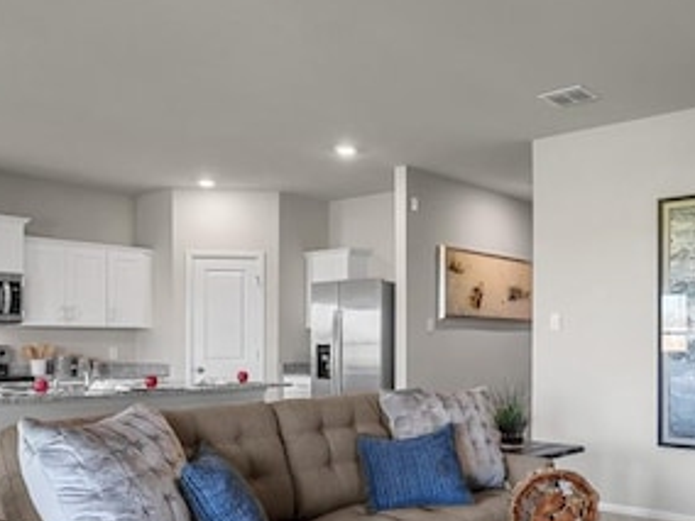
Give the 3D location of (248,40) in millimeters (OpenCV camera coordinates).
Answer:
(-444, -1042, 3894)

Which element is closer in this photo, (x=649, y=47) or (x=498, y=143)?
(x=649, y=47)

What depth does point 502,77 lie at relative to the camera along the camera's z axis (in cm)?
418

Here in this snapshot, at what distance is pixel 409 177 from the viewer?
21.3 ft

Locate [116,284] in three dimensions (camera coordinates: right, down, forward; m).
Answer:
(-2.07, 0.25, 7.47)

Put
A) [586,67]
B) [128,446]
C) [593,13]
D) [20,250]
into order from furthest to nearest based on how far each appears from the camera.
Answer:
[20,250], [586,67], [593,13], [128,446]

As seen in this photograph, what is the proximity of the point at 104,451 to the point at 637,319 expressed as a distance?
3.50 m

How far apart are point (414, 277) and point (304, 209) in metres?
1.98

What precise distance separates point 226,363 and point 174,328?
0.57 meters

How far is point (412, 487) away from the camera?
3.01m

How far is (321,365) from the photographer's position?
284 inches

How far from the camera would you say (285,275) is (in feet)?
25.3

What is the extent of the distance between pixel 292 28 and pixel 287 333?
4.35 m

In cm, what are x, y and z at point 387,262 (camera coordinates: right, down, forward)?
(43, 3, 769)

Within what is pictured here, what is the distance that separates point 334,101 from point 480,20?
4.92 ft

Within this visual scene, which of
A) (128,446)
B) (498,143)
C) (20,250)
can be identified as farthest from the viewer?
(20,250)

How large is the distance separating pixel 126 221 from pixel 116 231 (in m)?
0.16

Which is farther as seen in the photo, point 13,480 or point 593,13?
point 593,13

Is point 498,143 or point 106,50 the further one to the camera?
point 498,143

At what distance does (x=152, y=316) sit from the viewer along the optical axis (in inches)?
303

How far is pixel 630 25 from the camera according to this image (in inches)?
134

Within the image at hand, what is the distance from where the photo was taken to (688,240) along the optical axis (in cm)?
445

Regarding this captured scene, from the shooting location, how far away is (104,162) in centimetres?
668
